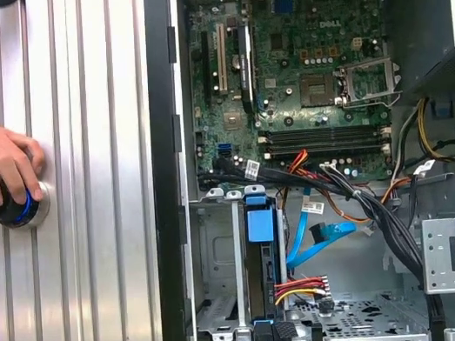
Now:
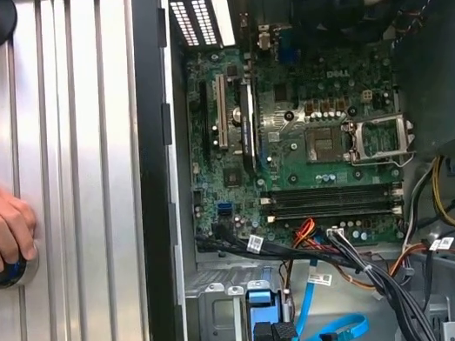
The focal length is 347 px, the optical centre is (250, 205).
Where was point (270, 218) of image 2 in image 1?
[266, 155]
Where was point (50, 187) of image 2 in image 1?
[60, 134]
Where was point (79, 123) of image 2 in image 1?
[88, 74]
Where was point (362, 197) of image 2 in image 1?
[352, 136]
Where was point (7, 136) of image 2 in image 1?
[20, 86]
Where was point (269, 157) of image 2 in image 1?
[266, 101]
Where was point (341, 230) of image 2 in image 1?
[333, 165]
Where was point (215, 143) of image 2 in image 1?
[215, 88]
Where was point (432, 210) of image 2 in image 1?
[419, 151]
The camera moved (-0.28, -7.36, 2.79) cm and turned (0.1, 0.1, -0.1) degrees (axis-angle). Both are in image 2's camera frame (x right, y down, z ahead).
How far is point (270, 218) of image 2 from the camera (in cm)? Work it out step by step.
In image 1: (266, 155)
Lens distortion: small
With the camera's turn undone = (266, 155) rotated by (-0.1, -0.1, 0.1) degrees = (265, 156)
Disparity in y = 156 - 218 = -62 px
Pixels from centre = 156 - 205 = -49 px
Depth = (focal length * move down - pixels from centre * move ahead) / disparity = (347 * (-7.36) - (-49) * 2.79) / (-62) = (-2553.92 - (-136.71)) / (-62) = -2417.21 / (-62) = 39.0 cm
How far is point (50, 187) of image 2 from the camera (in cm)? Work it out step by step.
In image 1: (60, 134)
Lens distortion: small
With the camera's turn undone = (60, 134) rotated by (-0.1, -0.1, 0.1) degrees = (59, 134)
Disparity in y = 134 - 187 = -53 px
Pixels from centre = 134 - 205 = -71 px
Depth = (focal length * move down - pixels from centre * move ahead) / disparity = (347 * (-7.36) - (-71) * 2.79) / (-53) = (-2553.92 - (-198.09)) / (-53) = -2355.83 / (-53) = 44.4 cm
